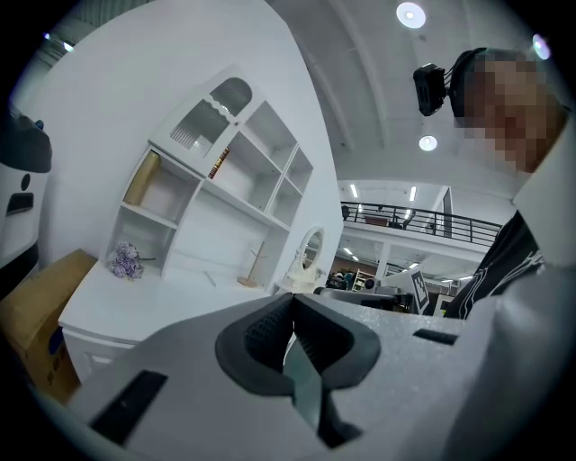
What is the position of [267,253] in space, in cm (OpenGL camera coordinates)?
(-17.6, -20.1, -106.6)

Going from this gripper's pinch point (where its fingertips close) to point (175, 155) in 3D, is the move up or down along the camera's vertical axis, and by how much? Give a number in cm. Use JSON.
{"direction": "up", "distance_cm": 34.8}

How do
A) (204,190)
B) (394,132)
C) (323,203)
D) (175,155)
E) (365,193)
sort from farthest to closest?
(365,193), (394,132), (323,203), (204,190), (175,155)

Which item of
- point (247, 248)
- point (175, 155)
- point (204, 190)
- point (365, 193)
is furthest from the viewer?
point (365, 193)

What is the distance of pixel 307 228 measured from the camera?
168.2 centimetres

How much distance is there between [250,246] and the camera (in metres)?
1.088

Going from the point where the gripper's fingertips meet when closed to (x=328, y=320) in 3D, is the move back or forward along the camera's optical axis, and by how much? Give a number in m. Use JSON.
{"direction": "back", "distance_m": 0.043}

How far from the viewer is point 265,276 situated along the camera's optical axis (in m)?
1.005

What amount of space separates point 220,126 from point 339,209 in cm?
231.8

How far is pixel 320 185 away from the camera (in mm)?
1779

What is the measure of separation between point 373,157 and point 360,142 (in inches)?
29.20

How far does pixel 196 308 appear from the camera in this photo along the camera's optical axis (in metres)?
0.413

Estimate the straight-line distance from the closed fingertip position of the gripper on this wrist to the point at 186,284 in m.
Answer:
0.702

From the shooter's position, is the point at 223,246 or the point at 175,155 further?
the point at 223,246

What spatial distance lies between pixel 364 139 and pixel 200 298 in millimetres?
5502

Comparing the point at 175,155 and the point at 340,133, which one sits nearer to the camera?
the point at 175,155

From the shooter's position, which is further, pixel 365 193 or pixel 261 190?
pixel 365 193

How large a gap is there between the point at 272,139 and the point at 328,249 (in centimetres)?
190.8

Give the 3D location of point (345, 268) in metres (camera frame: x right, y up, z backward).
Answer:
(2.701, -1.976, -6.222)

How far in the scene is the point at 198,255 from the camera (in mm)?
773

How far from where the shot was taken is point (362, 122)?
3.301 meters

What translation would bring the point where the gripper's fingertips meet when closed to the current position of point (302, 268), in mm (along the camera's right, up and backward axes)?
(158, -460, -1569)

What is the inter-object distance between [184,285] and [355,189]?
19.650 ft

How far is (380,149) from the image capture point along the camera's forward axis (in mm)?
3936

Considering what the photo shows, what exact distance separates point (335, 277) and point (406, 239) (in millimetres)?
2440

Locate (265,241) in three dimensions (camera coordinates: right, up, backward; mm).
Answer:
(-200, -112, -1124)

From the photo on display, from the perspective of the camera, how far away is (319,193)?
1.791 metres
